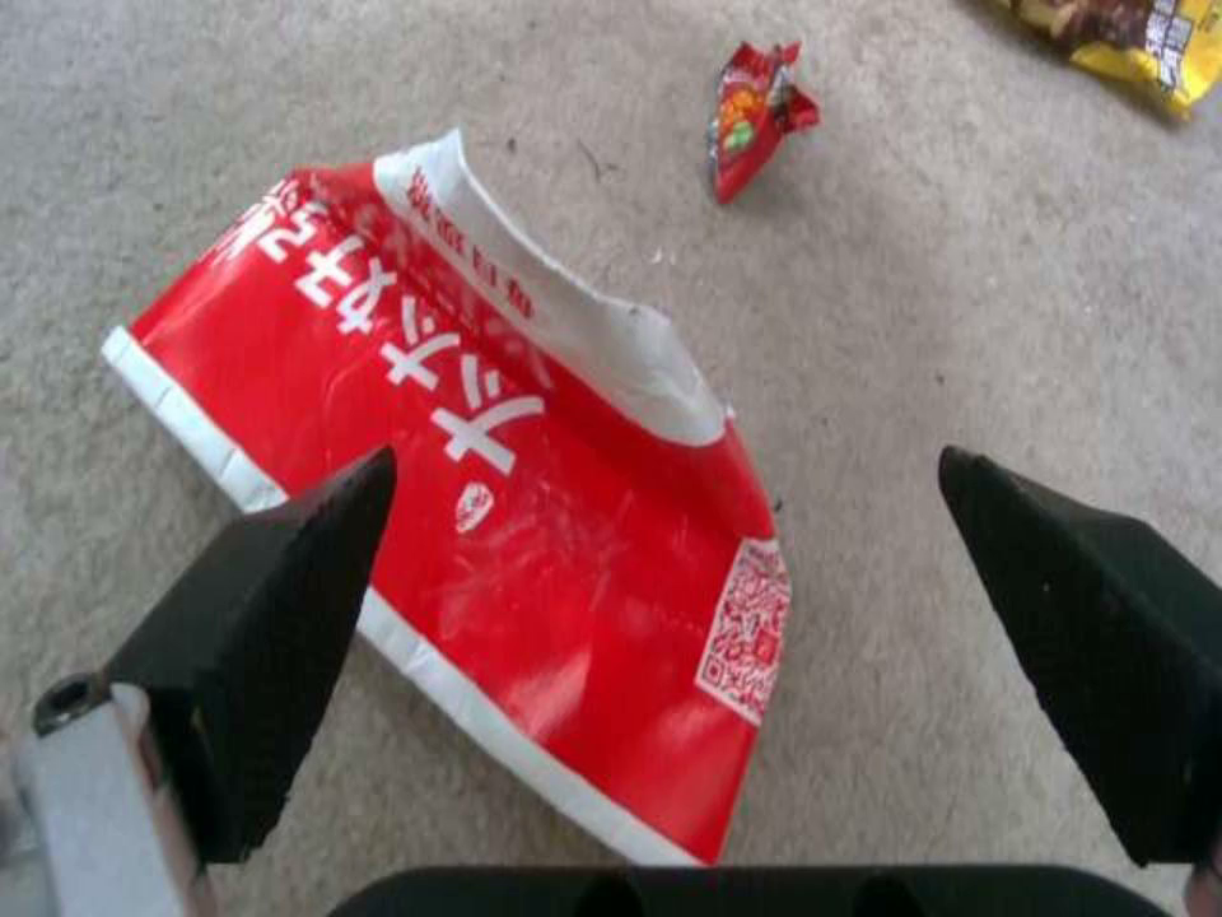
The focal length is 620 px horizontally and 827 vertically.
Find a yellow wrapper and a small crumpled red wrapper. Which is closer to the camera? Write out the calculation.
Yellow wrapper: at (1120, 46), depth ≈ 37.1 cm
Small crumpled red wrapper: at (752, 119), depth ≈ 24.9 cm
Comparison: 24.9 < 37.1
Closer: small crumpled red wrapper
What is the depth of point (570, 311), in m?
0.13
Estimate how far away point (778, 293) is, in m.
0.24
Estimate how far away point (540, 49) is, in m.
0.25
